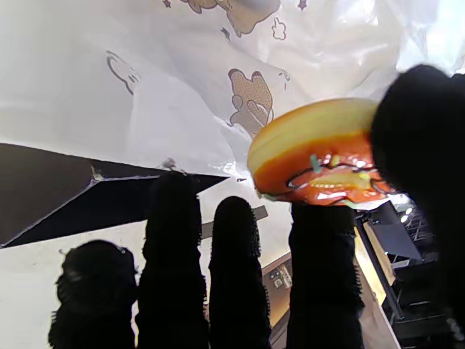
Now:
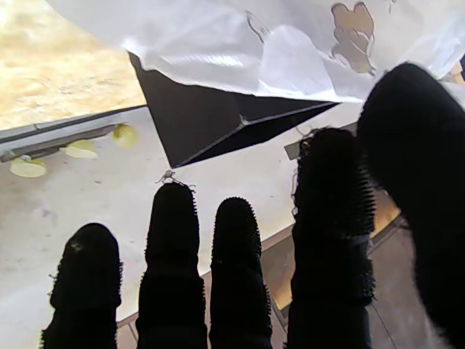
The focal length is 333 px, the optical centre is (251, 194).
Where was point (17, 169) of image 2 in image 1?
out of view
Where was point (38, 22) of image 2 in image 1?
out of view
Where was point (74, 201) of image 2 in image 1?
out of view
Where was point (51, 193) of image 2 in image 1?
out of view
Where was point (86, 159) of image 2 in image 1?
out of view
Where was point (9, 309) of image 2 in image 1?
out of view
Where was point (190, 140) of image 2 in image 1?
[23, 207]
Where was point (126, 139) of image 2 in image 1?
out of view
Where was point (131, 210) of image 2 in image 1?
out of view
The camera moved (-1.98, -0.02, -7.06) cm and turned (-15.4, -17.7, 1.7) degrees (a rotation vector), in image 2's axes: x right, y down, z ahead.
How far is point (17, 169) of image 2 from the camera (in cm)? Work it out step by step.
Same point in image 1: out of view, so can't triangulate
Depth ~ 48.9 cm
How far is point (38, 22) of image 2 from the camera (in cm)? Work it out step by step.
Same point in image 1: out of view, so can't triangulate
Depth ~ 27.9 cm
